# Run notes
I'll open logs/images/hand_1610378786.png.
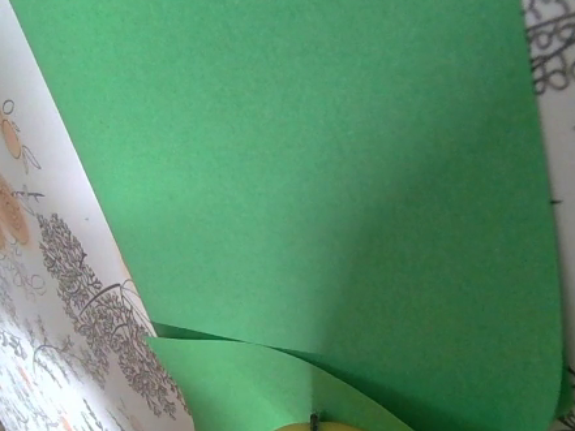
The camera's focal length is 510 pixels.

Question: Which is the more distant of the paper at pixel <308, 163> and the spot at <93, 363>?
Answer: the spot at <93, 363>

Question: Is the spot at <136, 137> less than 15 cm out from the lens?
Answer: yes

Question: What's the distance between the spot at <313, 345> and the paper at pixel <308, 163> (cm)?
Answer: 3.2 cm

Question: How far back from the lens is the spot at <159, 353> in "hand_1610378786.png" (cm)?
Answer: 12.9 cm

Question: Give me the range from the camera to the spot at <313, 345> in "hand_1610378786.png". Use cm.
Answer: 8.3 cm

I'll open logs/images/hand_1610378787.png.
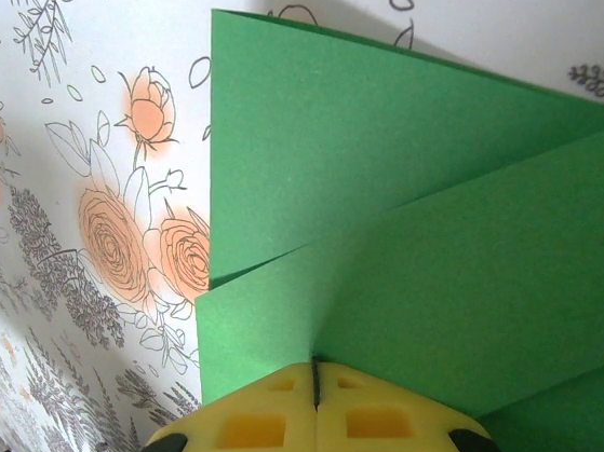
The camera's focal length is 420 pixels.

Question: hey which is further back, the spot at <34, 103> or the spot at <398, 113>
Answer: the spot at <34, 103>

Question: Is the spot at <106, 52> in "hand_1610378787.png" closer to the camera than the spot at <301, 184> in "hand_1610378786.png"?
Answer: no

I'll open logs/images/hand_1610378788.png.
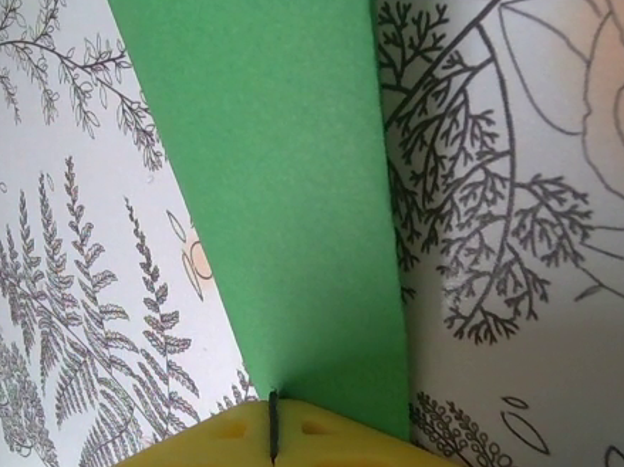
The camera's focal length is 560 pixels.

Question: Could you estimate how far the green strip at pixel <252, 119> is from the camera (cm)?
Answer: 7.9 cm

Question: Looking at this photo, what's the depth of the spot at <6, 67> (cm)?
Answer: 15.5 cm

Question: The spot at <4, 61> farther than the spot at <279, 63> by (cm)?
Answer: 8.1 cm

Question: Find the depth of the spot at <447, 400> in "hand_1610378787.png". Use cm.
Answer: 7.2 cm

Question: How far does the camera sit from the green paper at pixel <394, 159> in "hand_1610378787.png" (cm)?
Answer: 6.4 cm

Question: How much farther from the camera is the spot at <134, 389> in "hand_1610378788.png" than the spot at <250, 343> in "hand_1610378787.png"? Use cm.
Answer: 3.2 cm

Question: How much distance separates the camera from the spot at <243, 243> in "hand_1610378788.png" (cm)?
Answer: 8.9 cm

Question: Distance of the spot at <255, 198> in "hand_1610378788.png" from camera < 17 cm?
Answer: yes

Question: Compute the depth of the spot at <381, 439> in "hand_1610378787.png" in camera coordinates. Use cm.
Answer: 6.1 cm

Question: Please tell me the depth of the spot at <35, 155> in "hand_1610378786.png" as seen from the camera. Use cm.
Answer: 14.7 cm

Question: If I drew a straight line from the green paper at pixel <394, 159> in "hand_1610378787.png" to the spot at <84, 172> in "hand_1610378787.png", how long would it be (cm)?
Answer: 10.5 cm

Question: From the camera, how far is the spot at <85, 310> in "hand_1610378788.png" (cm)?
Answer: 14.5 cm

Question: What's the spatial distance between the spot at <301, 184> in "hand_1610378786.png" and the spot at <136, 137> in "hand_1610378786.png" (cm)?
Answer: 4.4 cm

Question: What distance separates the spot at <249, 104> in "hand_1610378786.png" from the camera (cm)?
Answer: 7.3 cm

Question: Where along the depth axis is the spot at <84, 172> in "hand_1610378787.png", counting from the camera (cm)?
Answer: 13.1 cm

